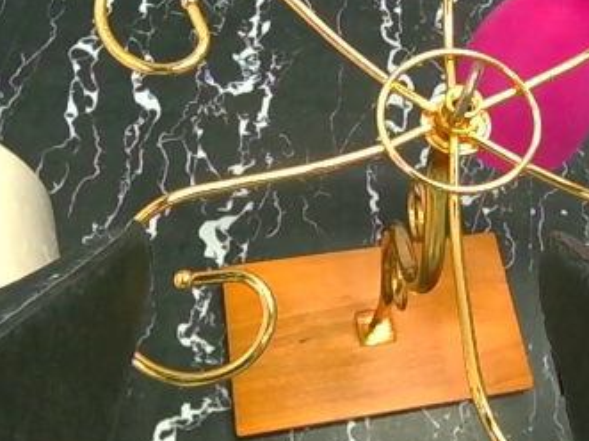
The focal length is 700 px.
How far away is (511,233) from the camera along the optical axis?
1.827 ft

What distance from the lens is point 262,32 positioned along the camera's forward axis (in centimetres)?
62.6

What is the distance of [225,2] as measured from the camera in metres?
0.637

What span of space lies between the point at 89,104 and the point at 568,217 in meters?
0.412

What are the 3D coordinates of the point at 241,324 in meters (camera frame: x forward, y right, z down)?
(0.510, -0.037, 0.073)

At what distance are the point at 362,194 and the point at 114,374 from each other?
44.6 centimetres

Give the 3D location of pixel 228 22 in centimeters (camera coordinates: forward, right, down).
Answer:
(63.0, -6.0, -18.1)

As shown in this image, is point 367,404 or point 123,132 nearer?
point 367,404

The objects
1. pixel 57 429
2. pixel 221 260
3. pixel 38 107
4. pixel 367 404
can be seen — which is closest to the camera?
pixel 57 429

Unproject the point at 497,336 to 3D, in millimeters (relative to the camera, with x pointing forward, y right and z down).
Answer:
(506, 148, 85)

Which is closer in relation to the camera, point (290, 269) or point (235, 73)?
point (290, 269)

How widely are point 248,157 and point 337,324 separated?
0.161m

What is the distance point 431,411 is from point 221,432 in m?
0.149

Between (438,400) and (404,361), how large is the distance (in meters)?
0.035

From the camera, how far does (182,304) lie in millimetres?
536

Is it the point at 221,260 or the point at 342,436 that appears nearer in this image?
the point at 342,436

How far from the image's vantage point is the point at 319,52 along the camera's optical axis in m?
0.618

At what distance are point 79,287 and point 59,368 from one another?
0.044 feet

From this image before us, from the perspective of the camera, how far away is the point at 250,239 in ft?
1.821

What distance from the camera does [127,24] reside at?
2.058 feet

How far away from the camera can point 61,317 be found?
0.110 metres

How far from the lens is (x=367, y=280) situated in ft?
1.712

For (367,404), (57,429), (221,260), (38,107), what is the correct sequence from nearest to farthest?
(57,429)
(367,404)
(221,260)
(38,107)
